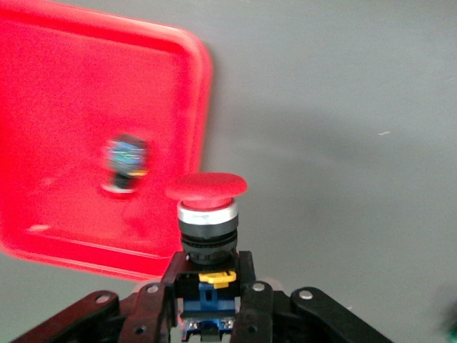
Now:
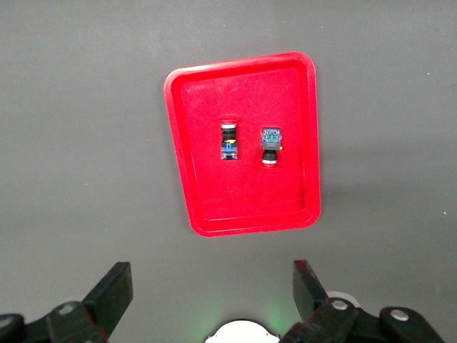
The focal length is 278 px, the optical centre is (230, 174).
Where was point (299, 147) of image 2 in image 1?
[170, 176]
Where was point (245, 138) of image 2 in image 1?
[91, 138]
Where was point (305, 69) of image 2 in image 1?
[190, 64]
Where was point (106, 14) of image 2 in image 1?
out of view
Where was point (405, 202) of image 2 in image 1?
[298, 285]
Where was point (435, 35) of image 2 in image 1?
[407, 78]
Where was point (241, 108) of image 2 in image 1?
[89, 92]
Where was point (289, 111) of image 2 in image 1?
[163, 120]
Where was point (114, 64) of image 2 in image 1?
out of view
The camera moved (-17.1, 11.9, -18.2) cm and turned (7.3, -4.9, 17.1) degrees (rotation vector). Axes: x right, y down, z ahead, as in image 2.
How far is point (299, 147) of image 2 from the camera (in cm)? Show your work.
Match in image 1: (170, 176)
Lens distortion: small
Corrected for the turn = (170, 176) rotated by (-7.3, 4.9, -17.1) degrees = (202, 225)
Shift in x = 202 - 299 = -97 px
Pixels from centre = 202 - 230 = -28 px
Depth = (focal length × move right - pixels from centre × move ahead) / shift = (278 × (-17.1) - (-28) × (-18.2)) / (-97) = (-4753.8 - 509.6) / (-97) = -5263.4 / (-97) = 54.3 cm
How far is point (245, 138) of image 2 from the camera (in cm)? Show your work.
Match in image 1: (91, 138)
Lens distortion: small
Corrected for the turn = (91, 138) rotated by (-7.3, 4.9, -17.1) degrees = (120, 211)
Shift in x = 120 - 245 = -125 px
Pixels from centre = 120 - 230 = -110 px
Depth = (focal length × move right - pixels from centre × move ahead) / shift = (278 × (-17.1) - (-110) × (-18.2)) / (-125) = (-4753.8 - 2002) / (-125) = -6755.8 / (-125) = 54.0 cm
